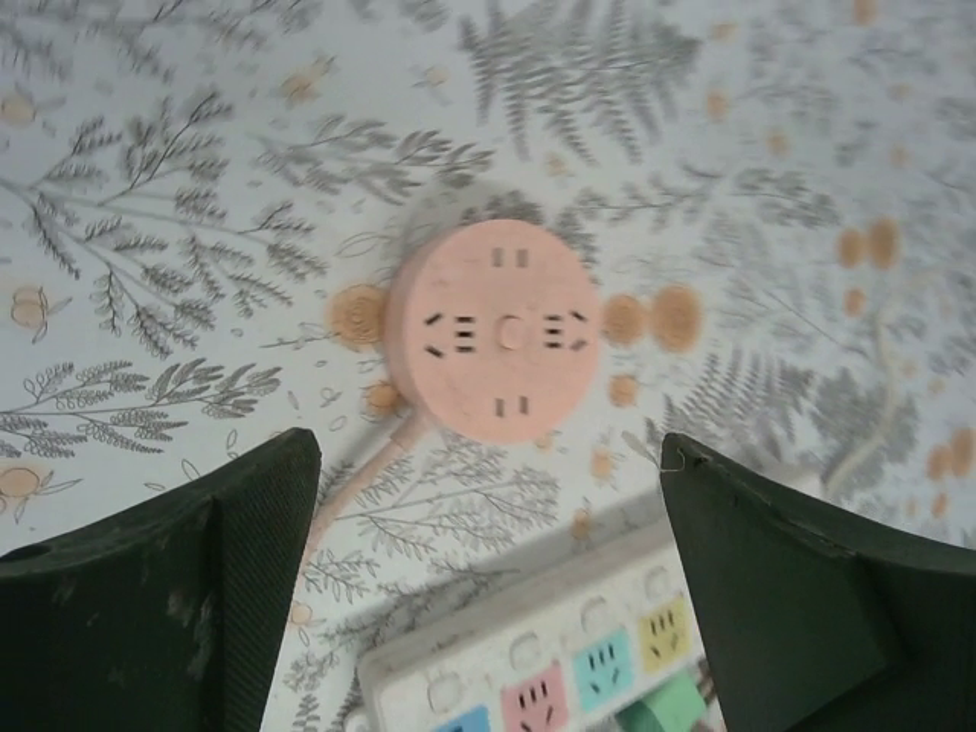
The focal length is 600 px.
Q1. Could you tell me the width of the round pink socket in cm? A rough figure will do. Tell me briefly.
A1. Around 10 cm, I'd say.

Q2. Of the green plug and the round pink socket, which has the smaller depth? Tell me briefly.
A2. Pretty sure it's the round pink socket.

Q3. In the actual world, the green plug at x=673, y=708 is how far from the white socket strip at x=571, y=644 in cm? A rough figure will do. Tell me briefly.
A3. Approximately 9 cm.

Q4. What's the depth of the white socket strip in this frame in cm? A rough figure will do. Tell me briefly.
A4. Maybe 29 cm.

